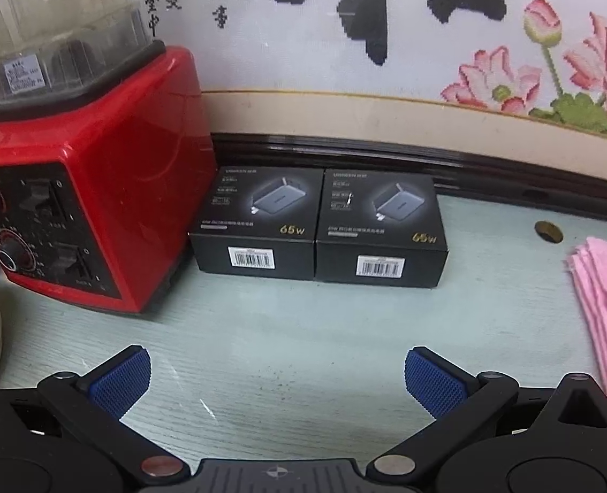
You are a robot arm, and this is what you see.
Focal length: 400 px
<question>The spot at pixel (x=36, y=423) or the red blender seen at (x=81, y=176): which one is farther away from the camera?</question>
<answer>red blender seen at (x=81, y=176)</answer>
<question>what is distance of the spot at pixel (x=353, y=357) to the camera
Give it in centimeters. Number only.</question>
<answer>27.7</answer>
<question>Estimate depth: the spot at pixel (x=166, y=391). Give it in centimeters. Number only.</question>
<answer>25.8</answer>
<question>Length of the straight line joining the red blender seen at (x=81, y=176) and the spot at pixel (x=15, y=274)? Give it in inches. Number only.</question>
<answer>6.6</answer>
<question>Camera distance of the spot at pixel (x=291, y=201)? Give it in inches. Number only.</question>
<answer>13.0</answer>
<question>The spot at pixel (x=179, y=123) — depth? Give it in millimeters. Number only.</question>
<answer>288</answer>
